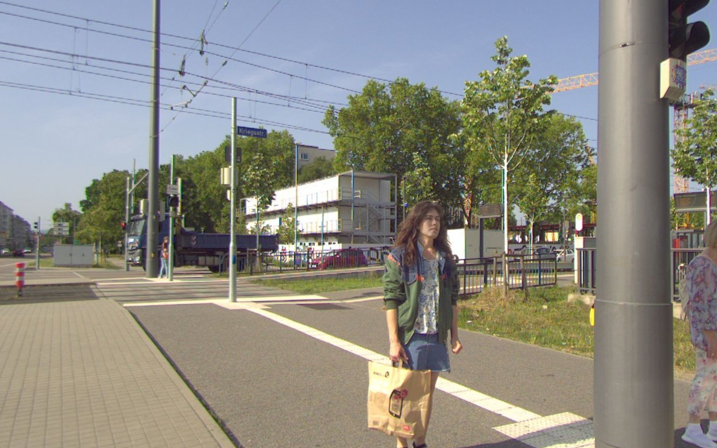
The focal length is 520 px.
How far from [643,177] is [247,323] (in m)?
6.83

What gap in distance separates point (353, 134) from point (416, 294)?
5997 cm

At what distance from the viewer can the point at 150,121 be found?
22.9 meters

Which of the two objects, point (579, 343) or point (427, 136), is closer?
point (579, 343)

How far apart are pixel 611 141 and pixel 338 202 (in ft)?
156

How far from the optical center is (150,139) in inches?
897

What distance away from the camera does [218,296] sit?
13579 mm

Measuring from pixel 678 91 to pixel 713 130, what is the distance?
17.8 meters

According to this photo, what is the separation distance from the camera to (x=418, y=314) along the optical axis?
3.25m

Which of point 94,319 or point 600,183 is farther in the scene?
point 94,319

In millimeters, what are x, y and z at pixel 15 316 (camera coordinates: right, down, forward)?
(-5451, 1415, 8471)

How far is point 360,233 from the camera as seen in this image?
50144 millimetres

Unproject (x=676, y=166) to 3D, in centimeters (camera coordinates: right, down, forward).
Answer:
(1093, -191, 1756)

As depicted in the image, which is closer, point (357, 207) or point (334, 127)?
point (357, 207)

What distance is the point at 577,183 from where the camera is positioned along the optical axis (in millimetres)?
59699

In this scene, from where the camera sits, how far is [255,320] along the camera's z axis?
9064 mm

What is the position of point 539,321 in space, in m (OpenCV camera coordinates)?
(3.36, 1.74, 9.51)

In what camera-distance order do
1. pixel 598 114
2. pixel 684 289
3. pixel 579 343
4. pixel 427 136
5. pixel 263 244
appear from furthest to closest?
1. pixel 427 136
2. pixel 263 244
3. pixel 579 343
4. pixel 684 289
5. pixel 598 114

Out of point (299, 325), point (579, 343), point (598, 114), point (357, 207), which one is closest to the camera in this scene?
point (598, 114)

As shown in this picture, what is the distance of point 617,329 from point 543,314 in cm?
684

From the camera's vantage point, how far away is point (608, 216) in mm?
3393

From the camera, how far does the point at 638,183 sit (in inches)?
130

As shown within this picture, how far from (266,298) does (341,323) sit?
4.28 meters
